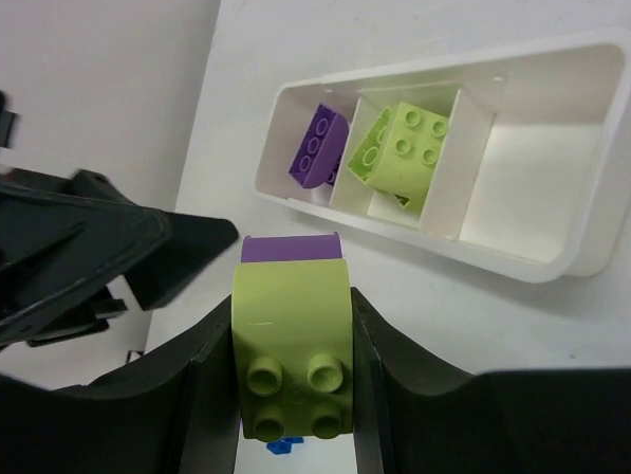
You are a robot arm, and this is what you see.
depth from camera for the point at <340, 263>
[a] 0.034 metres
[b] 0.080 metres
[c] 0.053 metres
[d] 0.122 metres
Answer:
[d] 0.122 metres
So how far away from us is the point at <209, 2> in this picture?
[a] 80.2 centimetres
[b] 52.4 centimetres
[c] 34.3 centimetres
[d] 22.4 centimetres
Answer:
[a] 80.2 centimetres
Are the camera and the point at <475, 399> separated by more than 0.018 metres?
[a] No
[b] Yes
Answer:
[b] Yes
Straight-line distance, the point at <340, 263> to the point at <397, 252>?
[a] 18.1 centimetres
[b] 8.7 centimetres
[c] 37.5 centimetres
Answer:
[a] 18.1 centimetres
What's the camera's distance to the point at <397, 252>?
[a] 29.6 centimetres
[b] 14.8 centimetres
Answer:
[a] 29.6 centimetres
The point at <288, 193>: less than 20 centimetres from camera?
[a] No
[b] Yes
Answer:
[a] No
